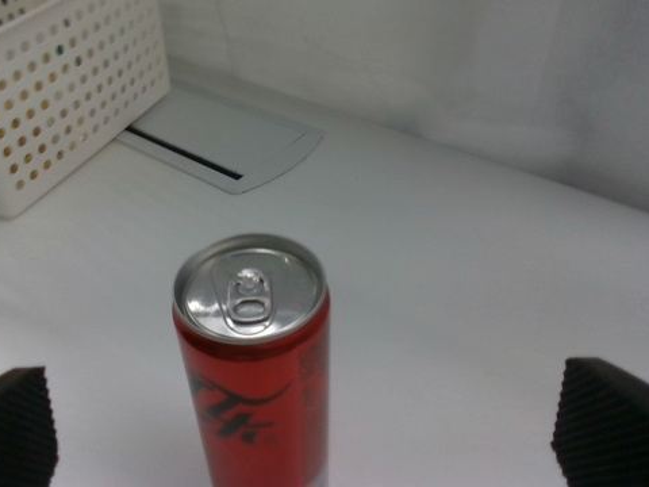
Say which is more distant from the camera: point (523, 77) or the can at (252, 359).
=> point (523, 77)
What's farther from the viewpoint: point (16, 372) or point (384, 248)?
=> point (384, 248)
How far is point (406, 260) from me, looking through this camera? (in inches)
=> 17.8 inches
